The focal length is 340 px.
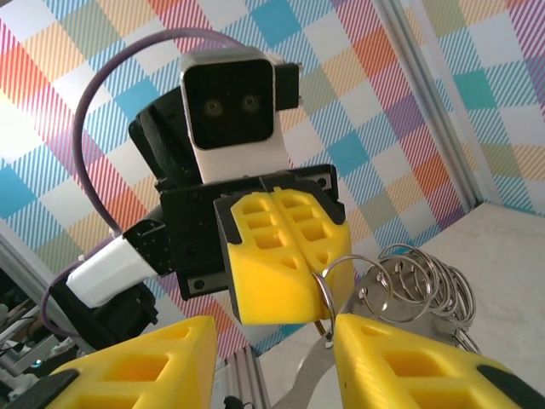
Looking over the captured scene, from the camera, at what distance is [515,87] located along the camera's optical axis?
24.42 inches

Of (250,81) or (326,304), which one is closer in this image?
(326,304)

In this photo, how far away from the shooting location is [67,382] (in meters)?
0.06

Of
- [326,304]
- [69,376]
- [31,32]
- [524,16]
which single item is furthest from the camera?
[31,32]

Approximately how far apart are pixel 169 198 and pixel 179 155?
74 millimetres

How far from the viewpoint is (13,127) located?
2.268 ft

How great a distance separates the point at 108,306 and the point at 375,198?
26.52 inches

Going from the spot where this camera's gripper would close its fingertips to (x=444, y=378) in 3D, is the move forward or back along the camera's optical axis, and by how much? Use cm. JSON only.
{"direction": "back", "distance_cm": 3.4}

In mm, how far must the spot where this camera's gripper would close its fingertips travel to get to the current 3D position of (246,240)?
43

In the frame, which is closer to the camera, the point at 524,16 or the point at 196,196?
the point at 196,196

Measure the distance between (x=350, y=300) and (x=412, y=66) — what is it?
2.717ft

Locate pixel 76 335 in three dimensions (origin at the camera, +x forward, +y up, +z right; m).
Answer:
(0.448, -0.175, -0.260)

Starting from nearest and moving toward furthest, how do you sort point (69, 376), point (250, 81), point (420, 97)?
point (69, 376) < point (250, 81) < point (420, 97)

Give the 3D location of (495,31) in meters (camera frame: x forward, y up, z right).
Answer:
(0.593, 0.311, 0.406)

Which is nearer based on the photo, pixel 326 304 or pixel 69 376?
pixel 69 376

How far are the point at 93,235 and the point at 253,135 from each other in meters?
0.71

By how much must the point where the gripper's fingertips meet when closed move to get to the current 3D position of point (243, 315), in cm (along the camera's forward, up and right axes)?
(3.3, -0.6, -1.1)

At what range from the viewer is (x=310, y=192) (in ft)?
0.52

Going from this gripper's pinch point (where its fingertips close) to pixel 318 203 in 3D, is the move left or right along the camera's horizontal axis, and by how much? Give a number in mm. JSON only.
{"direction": "right", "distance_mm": 21}

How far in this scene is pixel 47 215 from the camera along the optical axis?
0.74 m

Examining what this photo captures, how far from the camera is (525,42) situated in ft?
1.82

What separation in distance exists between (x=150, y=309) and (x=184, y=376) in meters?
0.47

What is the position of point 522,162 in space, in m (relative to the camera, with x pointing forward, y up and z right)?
(0.707, 0.092, 0.542)

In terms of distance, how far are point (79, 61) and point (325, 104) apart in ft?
1.78

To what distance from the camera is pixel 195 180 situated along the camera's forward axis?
0.24 meters

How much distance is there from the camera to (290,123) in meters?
0.79

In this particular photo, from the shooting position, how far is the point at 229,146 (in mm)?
181
